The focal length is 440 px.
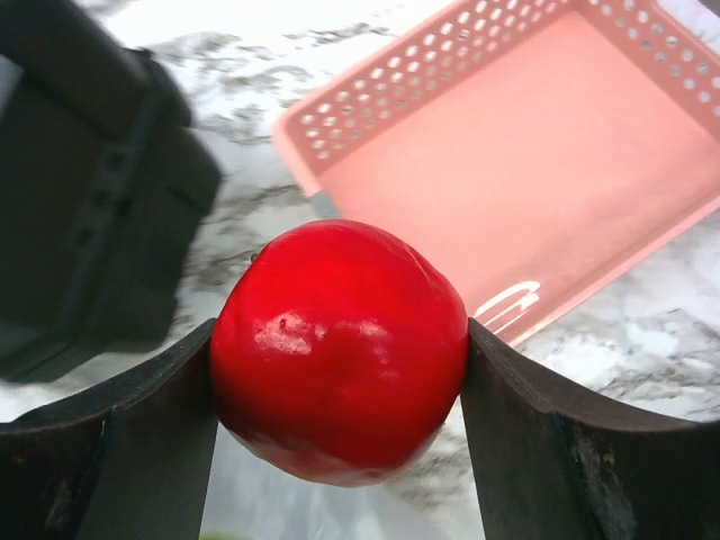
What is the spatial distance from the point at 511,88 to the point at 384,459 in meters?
0.348

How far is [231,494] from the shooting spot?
322 mm

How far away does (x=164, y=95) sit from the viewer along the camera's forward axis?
0.277 m

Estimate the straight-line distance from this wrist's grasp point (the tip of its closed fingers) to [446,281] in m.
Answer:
0.040

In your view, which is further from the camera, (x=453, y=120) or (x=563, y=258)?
(x=453, y=120)

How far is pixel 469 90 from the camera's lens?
0.373m

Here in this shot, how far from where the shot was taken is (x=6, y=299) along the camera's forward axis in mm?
213

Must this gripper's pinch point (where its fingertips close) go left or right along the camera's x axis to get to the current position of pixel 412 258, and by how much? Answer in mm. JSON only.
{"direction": "right", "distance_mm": 20}

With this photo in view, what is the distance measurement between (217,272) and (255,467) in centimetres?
15.6

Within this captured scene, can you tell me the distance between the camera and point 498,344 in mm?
116

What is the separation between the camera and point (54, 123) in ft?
0.717

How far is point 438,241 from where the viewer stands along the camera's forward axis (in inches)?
13.58

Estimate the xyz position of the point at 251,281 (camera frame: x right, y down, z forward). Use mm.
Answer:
(-29, 2, 115)

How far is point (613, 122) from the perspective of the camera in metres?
0.348

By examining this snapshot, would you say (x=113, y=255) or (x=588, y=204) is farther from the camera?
(x=588, y=204)

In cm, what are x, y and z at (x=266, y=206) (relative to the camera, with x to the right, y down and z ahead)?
(-8.3, -5.6, 37.8)

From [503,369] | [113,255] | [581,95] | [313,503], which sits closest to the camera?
[503,369]

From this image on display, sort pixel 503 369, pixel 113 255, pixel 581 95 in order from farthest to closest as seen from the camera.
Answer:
pixel 581 95, pixel 113 255, pixel 503 369

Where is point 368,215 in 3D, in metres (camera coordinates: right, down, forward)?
(0.004, -0.046, 0.358)

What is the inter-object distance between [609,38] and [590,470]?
1.356ft

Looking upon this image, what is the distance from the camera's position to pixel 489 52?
36.1 centimetres

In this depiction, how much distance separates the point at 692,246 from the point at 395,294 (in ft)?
1.024

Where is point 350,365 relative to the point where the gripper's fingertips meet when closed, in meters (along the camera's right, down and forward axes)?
(0.003, 0.002, -0.044)

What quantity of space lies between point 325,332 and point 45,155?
0.657 feet

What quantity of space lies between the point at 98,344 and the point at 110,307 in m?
0.024

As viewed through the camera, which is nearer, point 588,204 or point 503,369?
point 503,369

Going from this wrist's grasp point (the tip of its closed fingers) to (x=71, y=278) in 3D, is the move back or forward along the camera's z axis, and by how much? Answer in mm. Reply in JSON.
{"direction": "forward", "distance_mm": 94}
